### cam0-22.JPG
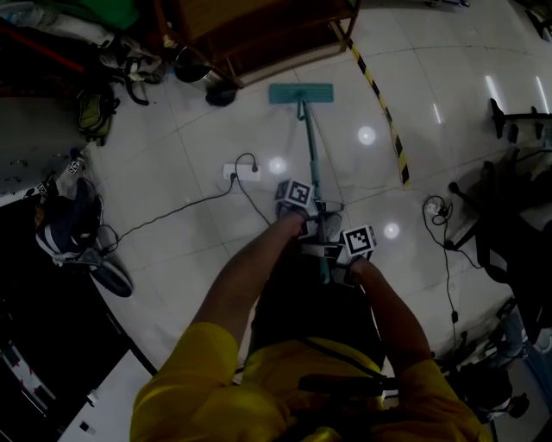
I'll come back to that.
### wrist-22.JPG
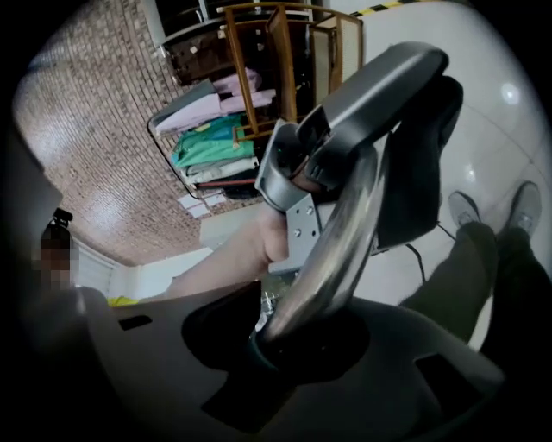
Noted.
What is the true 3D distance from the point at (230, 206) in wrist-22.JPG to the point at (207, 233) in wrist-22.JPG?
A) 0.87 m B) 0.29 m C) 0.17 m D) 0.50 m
D
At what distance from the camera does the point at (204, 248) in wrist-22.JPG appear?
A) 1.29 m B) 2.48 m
B
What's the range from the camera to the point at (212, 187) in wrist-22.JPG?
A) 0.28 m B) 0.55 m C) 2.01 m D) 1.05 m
D
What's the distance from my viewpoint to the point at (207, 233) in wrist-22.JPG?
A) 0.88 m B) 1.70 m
B
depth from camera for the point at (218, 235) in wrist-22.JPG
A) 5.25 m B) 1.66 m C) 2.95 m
B
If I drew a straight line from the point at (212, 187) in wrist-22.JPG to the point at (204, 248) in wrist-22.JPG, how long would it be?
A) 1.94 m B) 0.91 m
A
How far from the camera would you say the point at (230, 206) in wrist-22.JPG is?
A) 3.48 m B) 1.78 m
B
